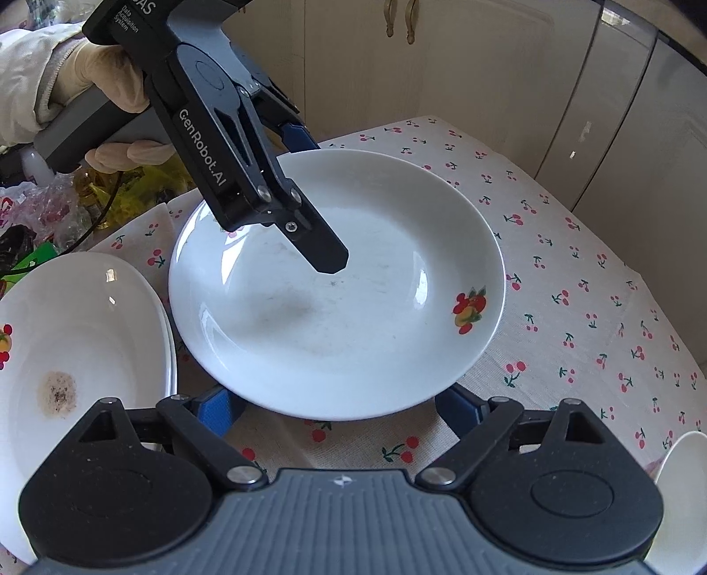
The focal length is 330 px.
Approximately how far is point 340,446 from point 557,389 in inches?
5.08

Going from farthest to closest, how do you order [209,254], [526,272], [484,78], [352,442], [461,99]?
[461,99] → [484,78] → [526,272] → [209,254] → [352,442]

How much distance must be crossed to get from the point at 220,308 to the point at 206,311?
1.0 cm

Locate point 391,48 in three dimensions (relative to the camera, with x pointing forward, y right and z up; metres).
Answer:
(0.539, 0.102, 0.544)

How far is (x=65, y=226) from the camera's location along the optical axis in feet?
2.131

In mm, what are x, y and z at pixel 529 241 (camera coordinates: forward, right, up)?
(221, 143, 48)

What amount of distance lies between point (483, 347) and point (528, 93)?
494 mm

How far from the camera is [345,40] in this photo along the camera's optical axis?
2.027ft

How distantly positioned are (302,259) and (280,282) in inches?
0.82

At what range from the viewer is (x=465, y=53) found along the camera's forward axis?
0.426 meters

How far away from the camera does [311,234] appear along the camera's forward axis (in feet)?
0.472

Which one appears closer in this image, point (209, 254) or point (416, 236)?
point (209, 254)

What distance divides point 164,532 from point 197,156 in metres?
0.108

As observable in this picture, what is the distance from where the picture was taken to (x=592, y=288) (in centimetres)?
19.9

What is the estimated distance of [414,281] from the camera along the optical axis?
0.193 metres

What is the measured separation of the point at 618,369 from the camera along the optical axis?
0.536ft

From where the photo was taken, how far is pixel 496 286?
6.20 inches

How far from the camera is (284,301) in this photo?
7.27 inches

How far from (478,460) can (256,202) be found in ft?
0.316

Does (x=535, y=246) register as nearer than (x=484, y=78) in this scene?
Yes

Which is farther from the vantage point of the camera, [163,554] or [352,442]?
[352,442]

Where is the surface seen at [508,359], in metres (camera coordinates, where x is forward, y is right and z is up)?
(0.169, 0.094, -0.032)

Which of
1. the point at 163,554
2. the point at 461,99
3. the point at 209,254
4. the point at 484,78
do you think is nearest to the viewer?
the point at 163,554
